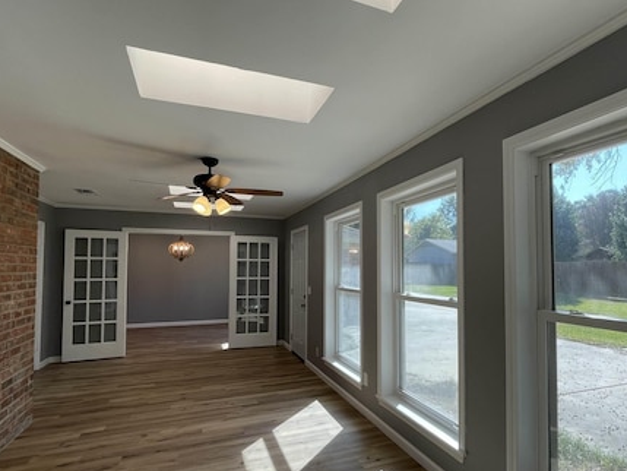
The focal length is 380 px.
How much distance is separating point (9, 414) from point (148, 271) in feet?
21.6

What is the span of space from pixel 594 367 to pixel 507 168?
1053 millimetres

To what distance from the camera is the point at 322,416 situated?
3.57 metres

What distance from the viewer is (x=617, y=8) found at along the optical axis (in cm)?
132

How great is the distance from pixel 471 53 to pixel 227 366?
5.14 meters

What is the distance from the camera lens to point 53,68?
2052 millimetres

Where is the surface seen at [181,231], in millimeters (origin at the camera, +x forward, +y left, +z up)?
(6781, 2169, 29)

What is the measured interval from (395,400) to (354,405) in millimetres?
786

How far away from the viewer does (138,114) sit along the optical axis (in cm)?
260

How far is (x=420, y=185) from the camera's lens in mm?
2795

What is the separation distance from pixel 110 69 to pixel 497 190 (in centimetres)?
207

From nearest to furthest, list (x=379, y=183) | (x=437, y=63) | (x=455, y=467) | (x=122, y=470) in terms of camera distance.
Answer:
(x=437, y=63) < (x=455, y=467) < (x=122, y=470) < (x=379, y=183)

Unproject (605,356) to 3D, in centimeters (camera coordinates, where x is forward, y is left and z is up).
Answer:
(150, -131, -54)

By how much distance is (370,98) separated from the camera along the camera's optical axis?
218 centimetres

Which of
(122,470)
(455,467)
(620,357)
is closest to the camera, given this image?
(620,357)

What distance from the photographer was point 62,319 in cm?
611

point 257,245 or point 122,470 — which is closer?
point 122,470

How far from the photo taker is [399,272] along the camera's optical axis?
3.29 m

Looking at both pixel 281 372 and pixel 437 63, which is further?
pixel 281 372

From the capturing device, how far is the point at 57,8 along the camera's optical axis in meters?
1.59

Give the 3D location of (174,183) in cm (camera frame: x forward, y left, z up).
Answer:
(468, 156, 58)

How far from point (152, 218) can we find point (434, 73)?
587 centimetres
